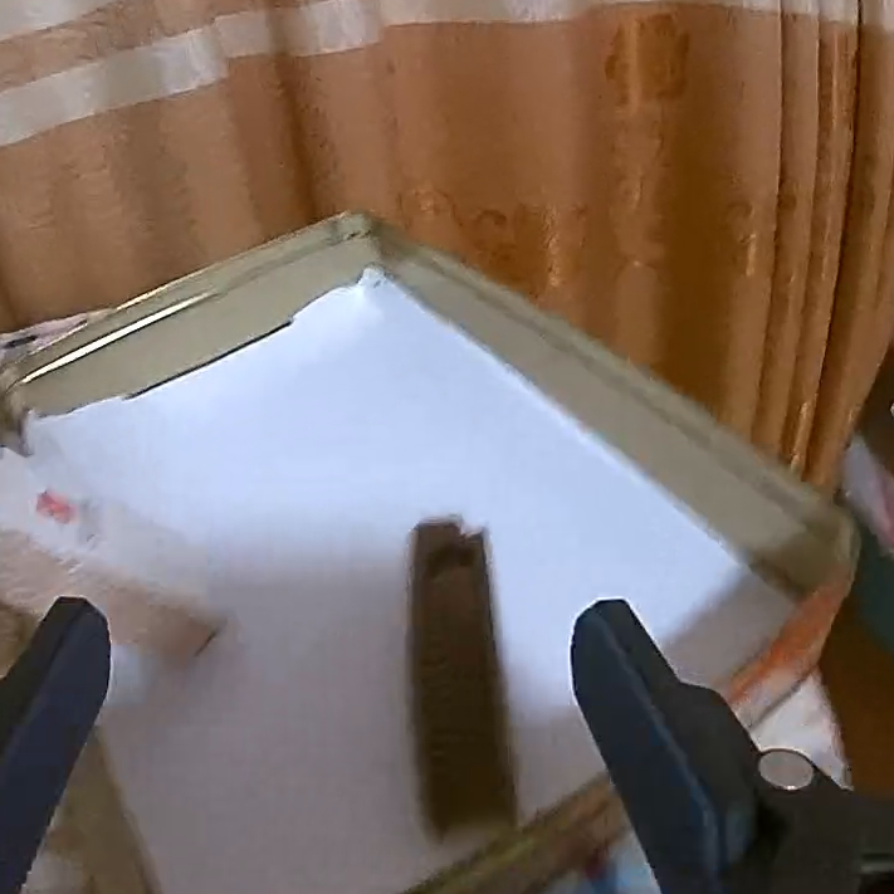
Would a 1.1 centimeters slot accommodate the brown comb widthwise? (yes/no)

No.

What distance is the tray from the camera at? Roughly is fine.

24 centimeters.

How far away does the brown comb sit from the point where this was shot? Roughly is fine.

19 centimeters.

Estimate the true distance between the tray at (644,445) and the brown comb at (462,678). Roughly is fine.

10 centimeters.

